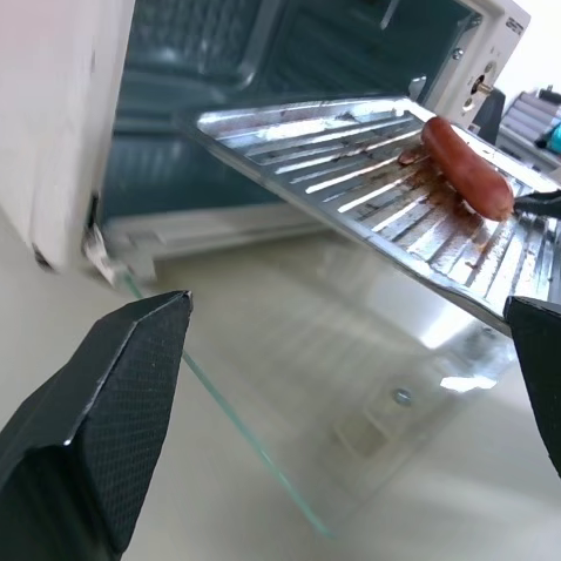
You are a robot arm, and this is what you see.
Q1. Width of the red sausage near (470, 173) please. (Unit: inches) Format: JSON
A1. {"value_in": 0.8}

Q2. Distance of the tray from the lens in inches? Format: JSON
A2. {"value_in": 9.7}

